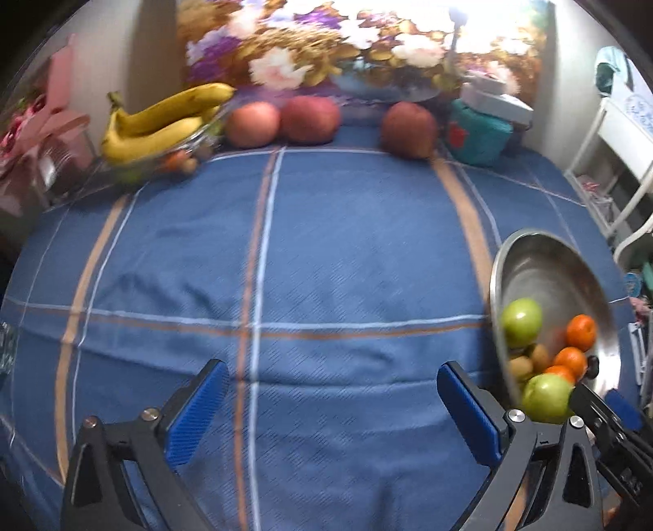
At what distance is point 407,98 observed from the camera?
11.20 inches

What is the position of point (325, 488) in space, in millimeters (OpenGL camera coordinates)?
(-3, -132, -125)

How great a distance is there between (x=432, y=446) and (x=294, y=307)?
0.144 m

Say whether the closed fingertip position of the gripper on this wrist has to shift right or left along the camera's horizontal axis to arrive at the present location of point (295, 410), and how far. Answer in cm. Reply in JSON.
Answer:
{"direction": "left", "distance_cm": 2.3}

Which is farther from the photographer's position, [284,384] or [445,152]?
[445,152]

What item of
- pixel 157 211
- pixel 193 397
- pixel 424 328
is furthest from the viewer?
pixel 157 211

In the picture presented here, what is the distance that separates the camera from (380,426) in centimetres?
14.7

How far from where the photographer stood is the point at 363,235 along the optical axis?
21.7 centimetres

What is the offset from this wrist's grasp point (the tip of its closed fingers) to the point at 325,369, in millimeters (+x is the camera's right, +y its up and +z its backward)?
(-3, -22, -34)

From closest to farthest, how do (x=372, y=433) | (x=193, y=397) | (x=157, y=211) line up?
(x=193, y=397) → (x=372, y=433) → (x=157, y=211)

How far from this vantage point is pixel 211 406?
0.087m

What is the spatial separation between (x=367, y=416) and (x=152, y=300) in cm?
20.0

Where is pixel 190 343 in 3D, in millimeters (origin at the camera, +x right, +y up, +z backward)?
(-107, -43, -167)

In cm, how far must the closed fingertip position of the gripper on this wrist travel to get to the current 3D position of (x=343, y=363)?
4.2

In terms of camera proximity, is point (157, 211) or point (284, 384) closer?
point (284, 384)

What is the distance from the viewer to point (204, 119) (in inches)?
9.24

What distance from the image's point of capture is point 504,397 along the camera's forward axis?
0.500 feet

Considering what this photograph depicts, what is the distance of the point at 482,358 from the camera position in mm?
169

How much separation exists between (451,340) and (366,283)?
82 millimetres

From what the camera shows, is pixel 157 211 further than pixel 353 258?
Yes

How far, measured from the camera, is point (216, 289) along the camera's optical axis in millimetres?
189

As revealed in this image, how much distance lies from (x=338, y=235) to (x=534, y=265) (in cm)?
22.1

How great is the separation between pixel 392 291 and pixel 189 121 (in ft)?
0.993

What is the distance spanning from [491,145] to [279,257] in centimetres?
32.9

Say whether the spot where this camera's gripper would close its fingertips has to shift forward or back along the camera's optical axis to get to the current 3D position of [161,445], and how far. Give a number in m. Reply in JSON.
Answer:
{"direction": "back", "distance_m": 0.078}

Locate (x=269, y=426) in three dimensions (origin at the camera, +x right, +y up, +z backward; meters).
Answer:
(-0.041, -0.093, -0.145)

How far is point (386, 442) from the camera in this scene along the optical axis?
5.59 inches
